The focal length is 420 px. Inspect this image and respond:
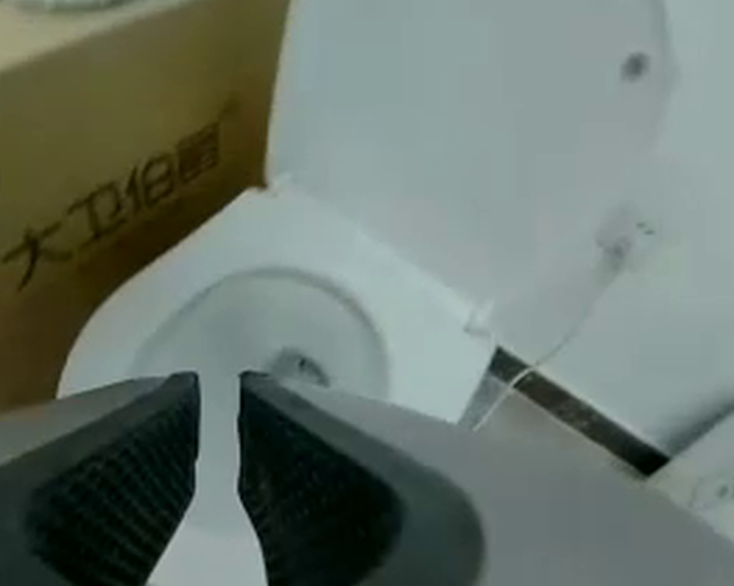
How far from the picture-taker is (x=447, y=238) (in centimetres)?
48.9

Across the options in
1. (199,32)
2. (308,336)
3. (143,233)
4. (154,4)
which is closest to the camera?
(154,4)

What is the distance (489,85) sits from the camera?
36.4cm

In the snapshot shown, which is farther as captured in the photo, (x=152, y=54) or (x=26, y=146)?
(x=152, y=54)

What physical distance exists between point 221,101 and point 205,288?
26.2cm

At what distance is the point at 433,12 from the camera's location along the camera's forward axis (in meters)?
0.338

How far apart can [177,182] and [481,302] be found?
424mm

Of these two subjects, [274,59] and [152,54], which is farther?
[274,59]

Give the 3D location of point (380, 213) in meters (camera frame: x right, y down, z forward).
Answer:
(0.019, -0.093, 0.512)

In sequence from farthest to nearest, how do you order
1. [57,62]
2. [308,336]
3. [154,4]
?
1. [308,336]
2. [154,4]
3. [57,62]

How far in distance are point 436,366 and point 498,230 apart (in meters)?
0.155

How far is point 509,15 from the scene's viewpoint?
0.317 meters

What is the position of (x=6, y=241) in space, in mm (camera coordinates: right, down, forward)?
(-362, -30, 331)

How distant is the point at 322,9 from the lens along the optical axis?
0.369 m

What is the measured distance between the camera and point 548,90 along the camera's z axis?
346mm

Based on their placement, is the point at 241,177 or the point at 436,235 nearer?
the point at 436,235

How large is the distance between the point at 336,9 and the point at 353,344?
1.339 feet

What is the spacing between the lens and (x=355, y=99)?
42.7 centimetres

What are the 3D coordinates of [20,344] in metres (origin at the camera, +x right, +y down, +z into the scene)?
(-0.426, 0.098, 0.437)

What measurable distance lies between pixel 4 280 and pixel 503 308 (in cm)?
56.4

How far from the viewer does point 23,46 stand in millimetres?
244

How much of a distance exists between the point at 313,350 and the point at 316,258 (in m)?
0.164

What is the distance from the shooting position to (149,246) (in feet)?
1.844
